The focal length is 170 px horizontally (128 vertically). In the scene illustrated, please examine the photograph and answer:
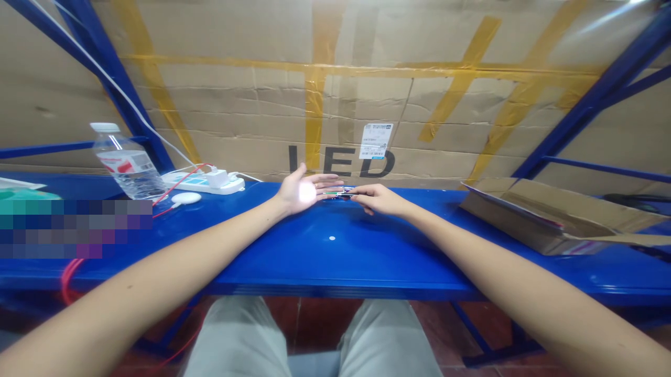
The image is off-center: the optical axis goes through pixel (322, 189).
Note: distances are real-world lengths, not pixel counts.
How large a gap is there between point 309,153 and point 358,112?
7.79 inches

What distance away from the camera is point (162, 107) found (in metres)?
0.417

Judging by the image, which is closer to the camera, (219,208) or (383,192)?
(383,192)

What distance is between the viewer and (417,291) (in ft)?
1.448

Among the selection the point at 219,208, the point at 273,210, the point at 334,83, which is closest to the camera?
the point at 273,210

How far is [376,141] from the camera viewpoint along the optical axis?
0.475 metres

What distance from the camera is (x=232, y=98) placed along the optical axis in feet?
1.340

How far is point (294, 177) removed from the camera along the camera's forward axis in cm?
31.5

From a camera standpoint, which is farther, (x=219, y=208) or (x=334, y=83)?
(x=219, y=208)

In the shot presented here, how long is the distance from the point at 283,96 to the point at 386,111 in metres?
0.264

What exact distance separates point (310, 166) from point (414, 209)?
350mm

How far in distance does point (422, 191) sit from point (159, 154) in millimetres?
852

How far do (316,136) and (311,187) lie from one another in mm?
223

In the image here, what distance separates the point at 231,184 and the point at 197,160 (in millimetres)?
181

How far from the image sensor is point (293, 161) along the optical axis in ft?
1.729

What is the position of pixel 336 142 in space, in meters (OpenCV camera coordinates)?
(0.041, -0.181, 0.483)

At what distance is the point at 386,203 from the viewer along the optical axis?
0.297 m

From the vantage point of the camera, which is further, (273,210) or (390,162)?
(390,162)

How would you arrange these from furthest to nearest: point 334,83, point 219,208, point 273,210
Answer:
point 219,208 → point 334,83 → point 273,210

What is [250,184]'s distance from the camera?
1.749 ft

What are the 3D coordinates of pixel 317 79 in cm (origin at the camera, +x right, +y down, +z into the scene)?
(-1.1, -34.0, 38.6)

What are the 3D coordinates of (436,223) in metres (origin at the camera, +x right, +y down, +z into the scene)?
(0.187, 0.075, 0.270)

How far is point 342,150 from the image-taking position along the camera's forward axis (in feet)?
1.634
